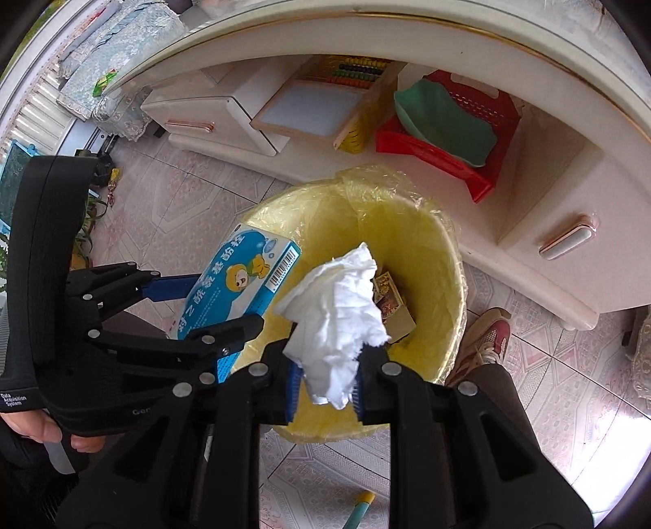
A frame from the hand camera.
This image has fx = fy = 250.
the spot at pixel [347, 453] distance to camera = 0.420 m
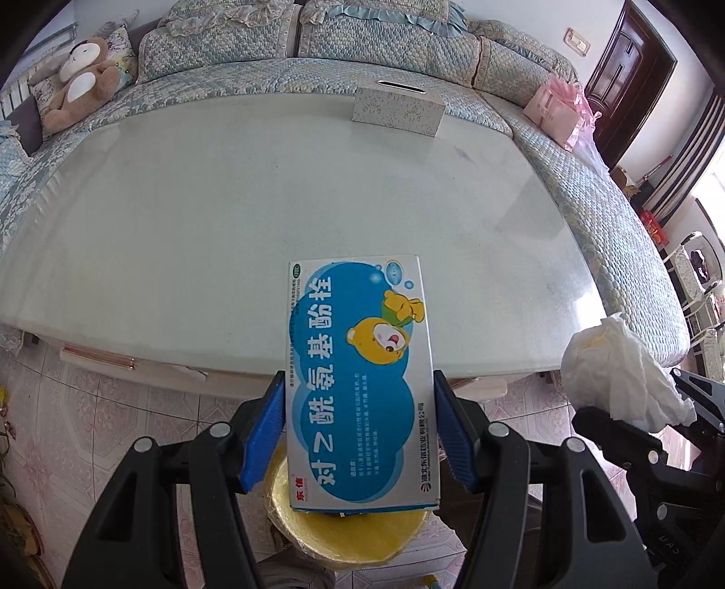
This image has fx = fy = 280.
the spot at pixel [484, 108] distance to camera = 0.900 m
